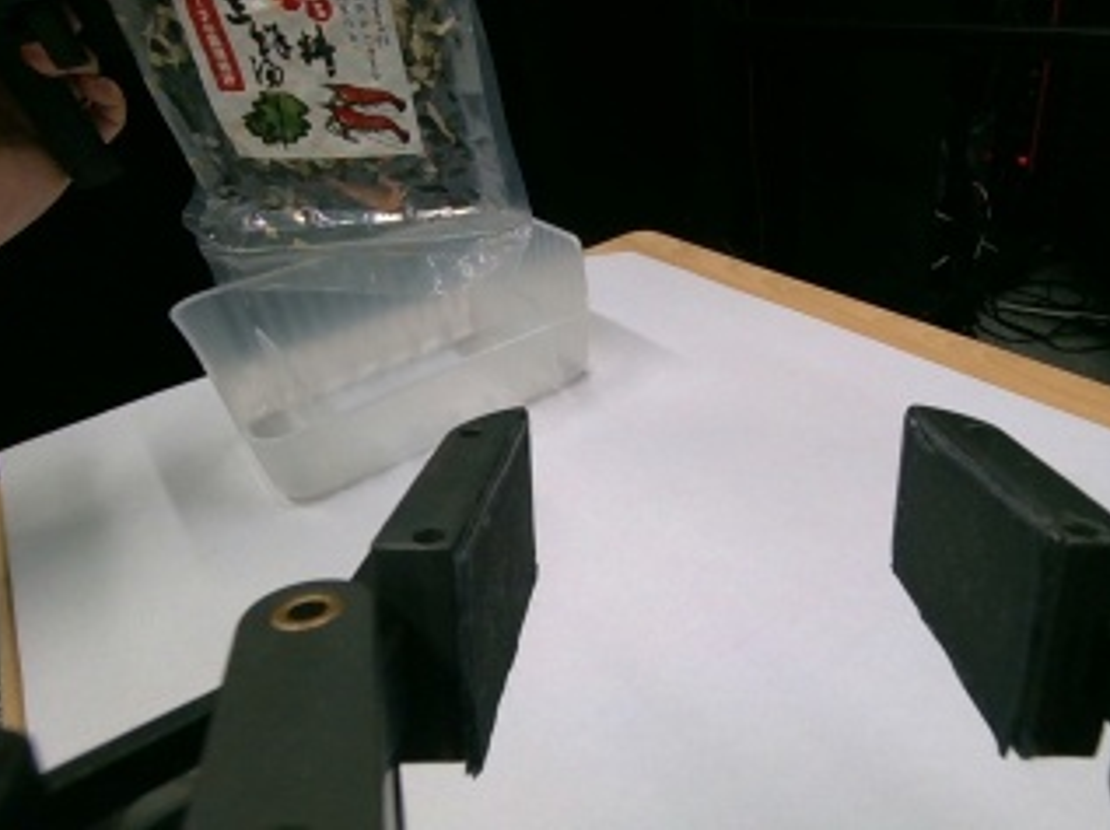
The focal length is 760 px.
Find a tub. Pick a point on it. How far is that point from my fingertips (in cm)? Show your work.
Where the fingertips would meet: at (710, 453), depth: about 11.2 cm
Tub: at (386, 351), depth: about 54.2 cm
Forward = object depth - fingertip depth = 54.2 - 11.2 = 43.0 cm
Right of the fingertips: about -19.6 cm
Down from the fingertips: about -4.7 cm
Straight-line distance = sqrt(forward^2 + right^2 + down^2) = sqrt(43.0^2 + (-19.6)^2 + (-4.7)^2) = 47.5 cm
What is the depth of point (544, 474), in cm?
43.5
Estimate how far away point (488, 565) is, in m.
0.078
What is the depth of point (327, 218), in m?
0.414
